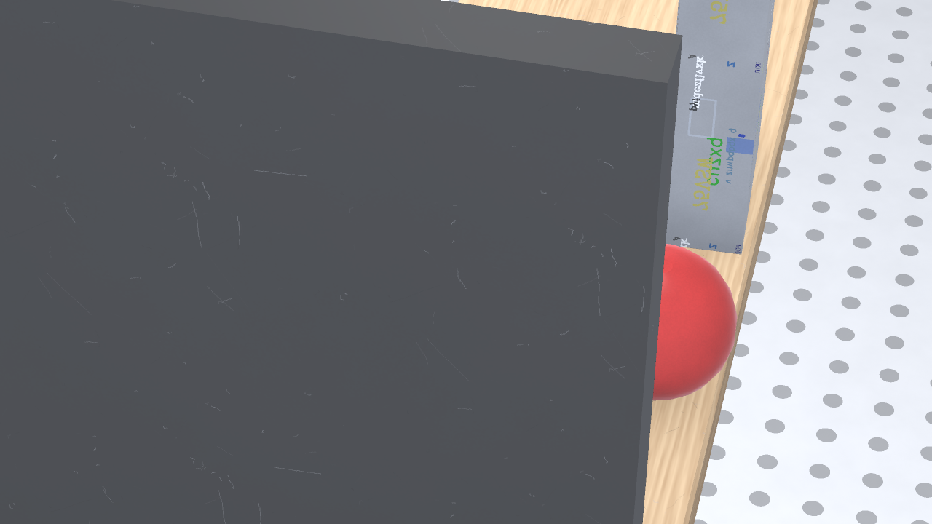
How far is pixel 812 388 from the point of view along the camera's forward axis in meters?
2.254

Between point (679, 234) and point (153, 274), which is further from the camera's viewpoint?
point (679, 234)

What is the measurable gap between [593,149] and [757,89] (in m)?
0.521

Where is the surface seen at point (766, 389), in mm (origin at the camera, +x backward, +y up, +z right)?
(-2252, -125, 295)

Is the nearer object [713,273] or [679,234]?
[713,273]

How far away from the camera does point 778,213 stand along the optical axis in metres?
2.462

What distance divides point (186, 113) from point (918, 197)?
199.5 centimetres

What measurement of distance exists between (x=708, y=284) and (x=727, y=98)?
101mm

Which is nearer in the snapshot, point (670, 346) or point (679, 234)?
point (670, 346)

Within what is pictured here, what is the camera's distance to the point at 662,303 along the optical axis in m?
0.997

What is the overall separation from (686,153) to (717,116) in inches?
1.06

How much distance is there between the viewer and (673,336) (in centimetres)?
99.6

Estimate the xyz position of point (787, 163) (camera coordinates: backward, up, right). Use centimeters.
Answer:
(-252.9, 10.9, 35.4)

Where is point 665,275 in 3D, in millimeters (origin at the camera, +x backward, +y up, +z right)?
(-1005, -6, 87)

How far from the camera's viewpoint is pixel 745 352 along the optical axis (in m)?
2.293

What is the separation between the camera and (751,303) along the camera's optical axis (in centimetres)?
235.0

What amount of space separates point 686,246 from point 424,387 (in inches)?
20.69

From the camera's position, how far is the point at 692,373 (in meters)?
1.006

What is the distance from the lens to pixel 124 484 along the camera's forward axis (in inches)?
26.19

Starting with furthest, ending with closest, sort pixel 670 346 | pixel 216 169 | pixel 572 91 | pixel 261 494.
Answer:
pixel 670 346
pixel 261 494
pixel 216 169
pixel 572 91

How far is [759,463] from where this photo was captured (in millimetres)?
2175

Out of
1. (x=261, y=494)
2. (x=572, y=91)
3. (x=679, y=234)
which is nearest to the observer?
(x=572, y=91)

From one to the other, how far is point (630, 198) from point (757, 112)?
0.528 metres
